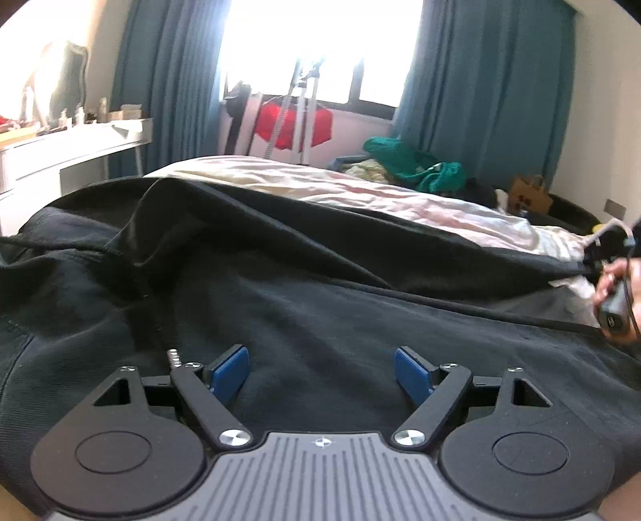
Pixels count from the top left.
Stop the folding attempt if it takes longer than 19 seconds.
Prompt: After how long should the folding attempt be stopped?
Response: 19 seconds

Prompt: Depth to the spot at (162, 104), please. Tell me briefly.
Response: 4.9 feet from the camera.

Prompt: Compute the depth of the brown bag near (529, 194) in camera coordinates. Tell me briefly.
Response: About 4.8 feet.

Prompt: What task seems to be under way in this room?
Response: Handling or folding a dark garment, it seems.

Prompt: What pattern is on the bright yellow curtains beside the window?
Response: The curtains are plain blue, not yellow.

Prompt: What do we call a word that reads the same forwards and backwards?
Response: A palindrome

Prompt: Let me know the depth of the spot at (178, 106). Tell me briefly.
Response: About 5.0 feet from the camera.

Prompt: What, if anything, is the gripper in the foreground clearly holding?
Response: Nothing is clearly held; dark fabric lies just beyond it.

